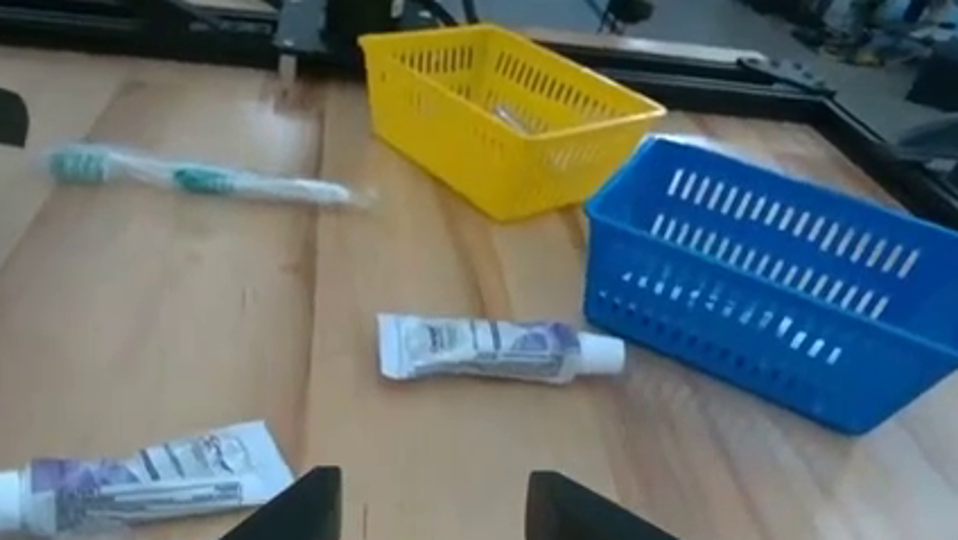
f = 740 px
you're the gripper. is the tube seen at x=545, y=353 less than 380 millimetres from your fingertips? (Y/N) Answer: Y
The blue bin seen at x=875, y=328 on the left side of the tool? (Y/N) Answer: N
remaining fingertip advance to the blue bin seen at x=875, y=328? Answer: 0.156 metres in the pointing direction.
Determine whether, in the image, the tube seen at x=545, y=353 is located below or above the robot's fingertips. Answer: In the image, the tube seen at x=545, y=353 is above the robot's fingertips.
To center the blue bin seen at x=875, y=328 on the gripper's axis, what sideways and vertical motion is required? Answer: You'd move 0.168 metres to the right and 0.024 metres down.
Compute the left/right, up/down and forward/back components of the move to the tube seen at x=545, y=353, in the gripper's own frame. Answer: Using the gripper's own axes, the move from the fingertips to the tube seen at x=545, y=353 is 0.054 metres to the right, 0.041 metres down and 0.180 metres forward.
